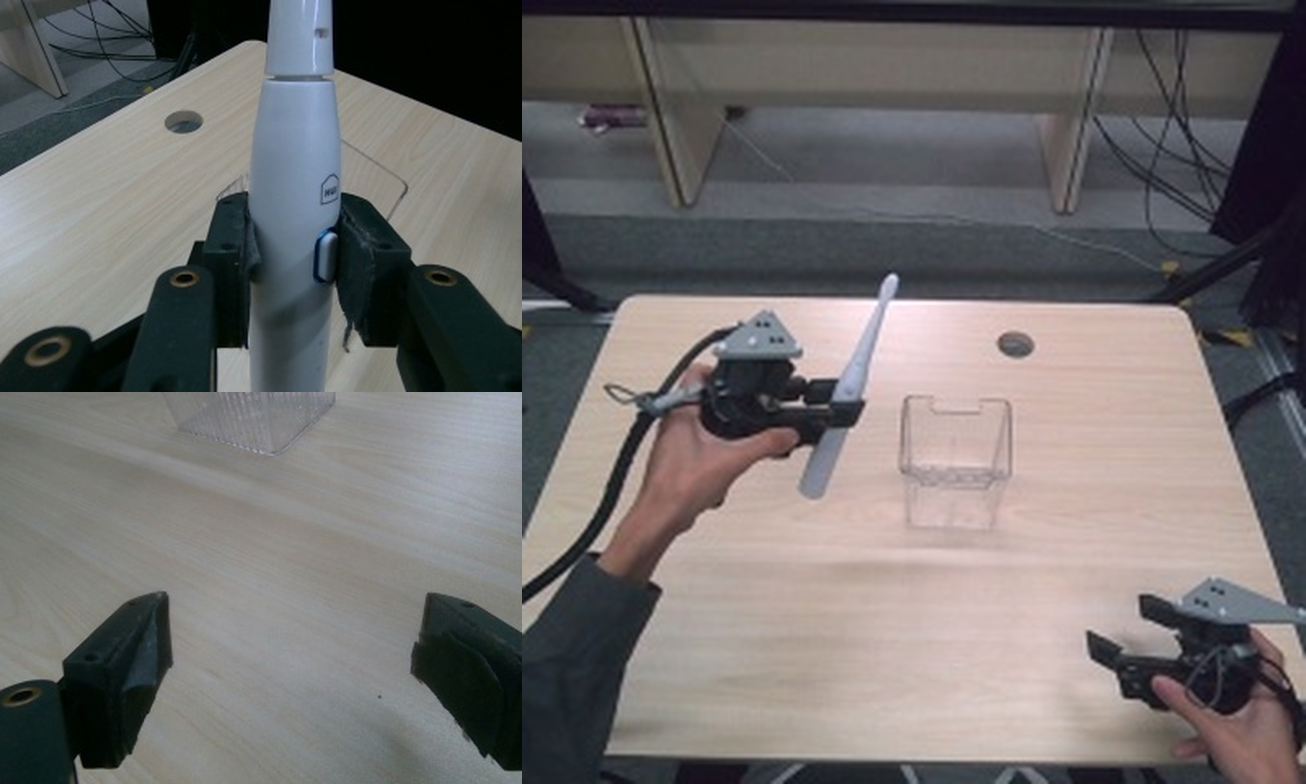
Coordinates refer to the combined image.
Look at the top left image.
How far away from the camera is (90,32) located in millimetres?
1994

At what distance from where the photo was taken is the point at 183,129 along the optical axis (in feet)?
1.58

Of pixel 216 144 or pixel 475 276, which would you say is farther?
pixel 216 144

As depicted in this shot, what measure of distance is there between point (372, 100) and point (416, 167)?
143 millimetres

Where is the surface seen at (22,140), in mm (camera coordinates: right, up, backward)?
(-964, 227, -1424)

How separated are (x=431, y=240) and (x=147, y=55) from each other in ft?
6.16

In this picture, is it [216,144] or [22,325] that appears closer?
[22,325]

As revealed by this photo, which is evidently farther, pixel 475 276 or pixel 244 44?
pixel 244 44

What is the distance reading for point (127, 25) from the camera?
2054mm

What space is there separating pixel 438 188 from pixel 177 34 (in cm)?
156.8

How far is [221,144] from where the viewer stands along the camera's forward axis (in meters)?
0.44

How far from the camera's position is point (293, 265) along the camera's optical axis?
0.271 ft

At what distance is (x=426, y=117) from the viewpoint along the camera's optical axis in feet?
1.64

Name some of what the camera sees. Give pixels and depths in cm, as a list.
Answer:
- handle (293,203): 7.8 cm

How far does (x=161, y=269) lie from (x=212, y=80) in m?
0.33

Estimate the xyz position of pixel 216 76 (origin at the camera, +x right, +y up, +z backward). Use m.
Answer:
(-0.069, 0.185, -0.545)

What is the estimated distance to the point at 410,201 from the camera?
389 millimetres

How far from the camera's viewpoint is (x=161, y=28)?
1.64m
